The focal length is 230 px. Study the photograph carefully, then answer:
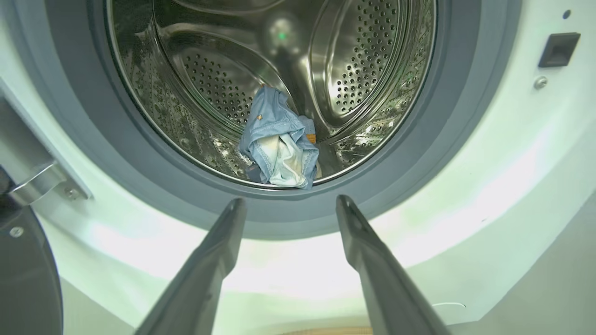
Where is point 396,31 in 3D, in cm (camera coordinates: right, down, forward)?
(19.0, -25.0, 42.7)

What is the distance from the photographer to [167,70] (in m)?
0.442

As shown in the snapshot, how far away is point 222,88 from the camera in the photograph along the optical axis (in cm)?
48.8

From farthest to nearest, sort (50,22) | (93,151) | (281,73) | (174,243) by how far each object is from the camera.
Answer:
(281,73), (174,243), (93,151), (50,22)

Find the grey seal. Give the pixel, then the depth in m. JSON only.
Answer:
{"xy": [466, 116], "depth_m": 0.164}

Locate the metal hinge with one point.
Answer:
[37,181]

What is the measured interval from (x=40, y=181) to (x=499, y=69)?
339 mm

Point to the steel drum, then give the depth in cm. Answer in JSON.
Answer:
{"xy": [363, 60], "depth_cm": 46.7}

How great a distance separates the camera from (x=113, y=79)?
0.637 ft

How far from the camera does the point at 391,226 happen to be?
0.234m

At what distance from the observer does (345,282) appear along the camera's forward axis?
0.887 ft

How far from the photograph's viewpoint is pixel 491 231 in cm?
21.8

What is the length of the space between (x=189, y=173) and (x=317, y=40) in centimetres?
34.3

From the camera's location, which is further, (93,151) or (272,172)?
(272,172)

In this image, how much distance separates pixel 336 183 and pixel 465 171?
0.404ft

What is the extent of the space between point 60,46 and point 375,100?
49.1 cm

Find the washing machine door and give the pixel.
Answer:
[23,279]

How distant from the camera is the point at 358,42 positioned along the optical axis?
1.465 feet

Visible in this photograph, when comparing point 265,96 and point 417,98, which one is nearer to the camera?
point 417,98

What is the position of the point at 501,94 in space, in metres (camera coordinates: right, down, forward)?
(0.146, -0.049, 0.157)

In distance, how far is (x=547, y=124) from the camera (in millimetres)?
165
